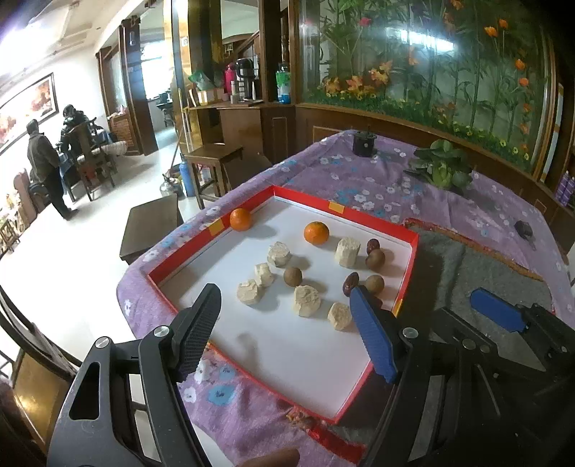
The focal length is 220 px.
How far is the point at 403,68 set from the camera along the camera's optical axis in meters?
0.91

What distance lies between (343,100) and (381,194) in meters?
1.16

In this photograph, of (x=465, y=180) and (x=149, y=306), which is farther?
(x=465, y=180)

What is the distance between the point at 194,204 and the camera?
173.4cm

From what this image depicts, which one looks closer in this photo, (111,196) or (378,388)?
(378,388)

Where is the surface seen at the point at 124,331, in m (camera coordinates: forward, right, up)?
(0.898, -0.883, -0.529)

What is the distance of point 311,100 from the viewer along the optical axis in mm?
1337

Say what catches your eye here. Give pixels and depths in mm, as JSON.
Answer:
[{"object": "white floor", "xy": [143, 185], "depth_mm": 2108}, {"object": "flowered purple cloth", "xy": [222, 391], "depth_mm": 157}]

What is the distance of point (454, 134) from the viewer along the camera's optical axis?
0.96m

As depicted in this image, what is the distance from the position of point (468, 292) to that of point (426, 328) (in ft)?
0.35

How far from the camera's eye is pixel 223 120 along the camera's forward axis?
5.092 ft

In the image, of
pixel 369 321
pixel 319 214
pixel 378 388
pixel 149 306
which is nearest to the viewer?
pixel 369 321

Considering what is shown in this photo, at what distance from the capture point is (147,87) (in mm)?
2769

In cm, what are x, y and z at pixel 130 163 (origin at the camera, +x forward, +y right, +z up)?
(276.0, -244.6, 113.0)

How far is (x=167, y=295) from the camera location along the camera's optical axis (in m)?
0.24

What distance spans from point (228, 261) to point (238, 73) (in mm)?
1838

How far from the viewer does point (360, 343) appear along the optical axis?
0.19 metres

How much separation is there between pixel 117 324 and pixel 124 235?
0.61m
